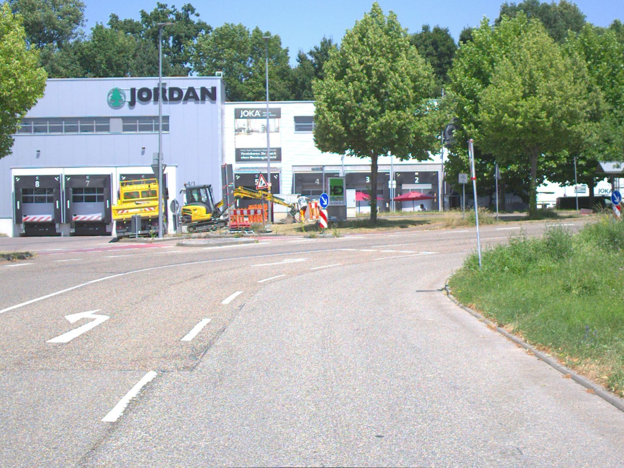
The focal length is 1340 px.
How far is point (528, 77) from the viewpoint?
62.0 metres

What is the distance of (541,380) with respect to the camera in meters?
12.0

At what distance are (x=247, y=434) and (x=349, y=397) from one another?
6.23 feet

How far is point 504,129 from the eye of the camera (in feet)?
209

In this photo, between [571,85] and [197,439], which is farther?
[571,85]

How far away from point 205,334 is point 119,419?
641 cm

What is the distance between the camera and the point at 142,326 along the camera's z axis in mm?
16944

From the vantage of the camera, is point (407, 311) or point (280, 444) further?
point (407, 311)

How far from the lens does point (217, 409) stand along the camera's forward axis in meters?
10.2

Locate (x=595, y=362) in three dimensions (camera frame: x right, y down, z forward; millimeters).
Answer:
(2671, 1201, 12594)

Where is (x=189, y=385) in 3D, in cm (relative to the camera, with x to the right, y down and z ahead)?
(-105, 129, 1154)

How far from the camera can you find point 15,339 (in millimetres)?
15075

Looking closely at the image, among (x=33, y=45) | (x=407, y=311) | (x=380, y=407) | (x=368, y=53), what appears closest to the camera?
(x=380, y=407)

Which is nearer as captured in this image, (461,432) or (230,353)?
(461,432)

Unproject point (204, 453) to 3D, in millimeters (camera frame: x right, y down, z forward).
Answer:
(-663, 1343, 8226)

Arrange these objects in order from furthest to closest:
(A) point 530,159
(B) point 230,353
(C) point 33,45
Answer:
(A) point 530,159
(C) point 33,45
(B) point 230,353

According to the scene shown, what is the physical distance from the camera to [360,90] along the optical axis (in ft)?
202

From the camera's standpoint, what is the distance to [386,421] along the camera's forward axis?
9636mm

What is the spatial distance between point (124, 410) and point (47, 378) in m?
2.01

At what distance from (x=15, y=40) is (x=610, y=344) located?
26413mm

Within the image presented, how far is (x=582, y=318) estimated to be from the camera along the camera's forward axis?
617 inches

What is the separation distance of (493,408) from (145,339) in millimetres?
5977

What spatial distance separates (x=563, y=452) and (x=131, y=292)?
1589cm
